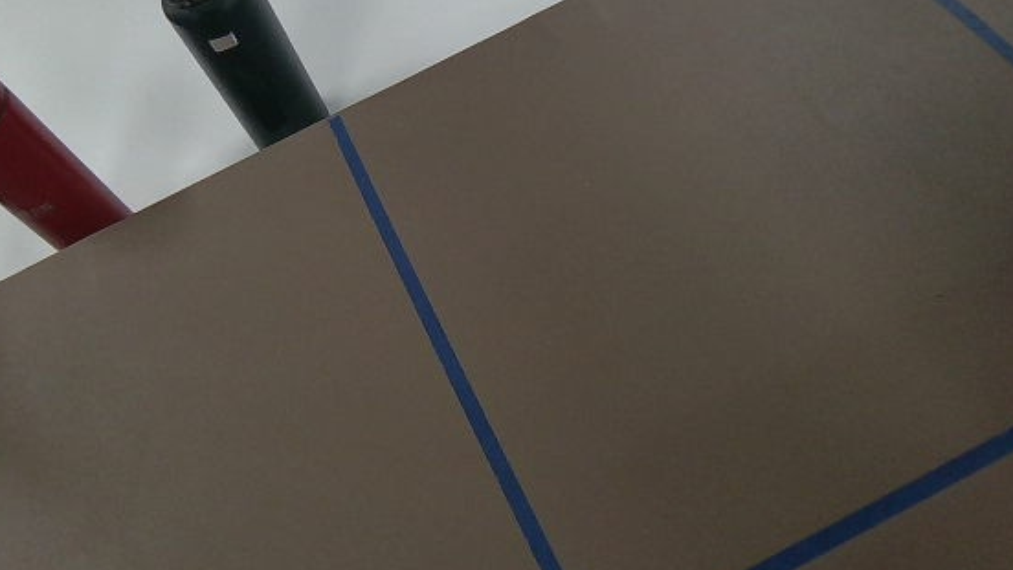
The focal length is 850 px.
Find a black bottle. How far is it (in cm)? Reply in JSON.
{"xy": [217, 8], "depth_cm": 59.6}
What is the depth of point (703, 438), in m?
0.461
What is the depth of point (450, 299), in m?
0.536
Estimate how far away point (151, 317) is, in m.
0.579
